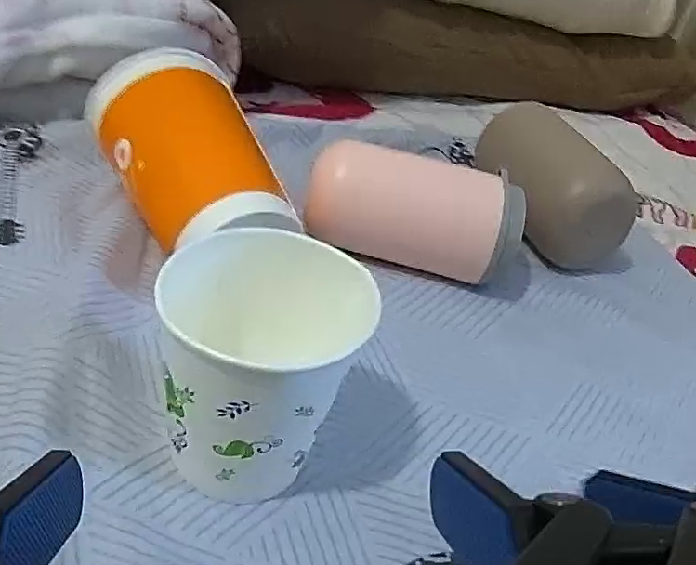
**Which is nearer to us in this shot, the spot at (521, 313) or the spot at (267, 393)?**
the spot at (267, 393)

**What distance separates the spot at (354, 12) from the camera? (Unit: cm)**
approx. 58.7 centimeters

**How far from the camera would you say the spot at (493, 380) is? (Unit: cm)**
approx. 33.7 centimeters

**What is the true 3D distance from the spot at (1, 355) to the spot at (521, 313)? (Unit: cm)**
approx. 27.4 centimeters

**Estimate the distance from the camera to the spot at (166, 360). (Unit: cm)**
approx. 20.5 centimeters

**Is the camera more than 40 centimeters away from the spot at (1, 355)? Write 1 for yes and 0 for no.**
0

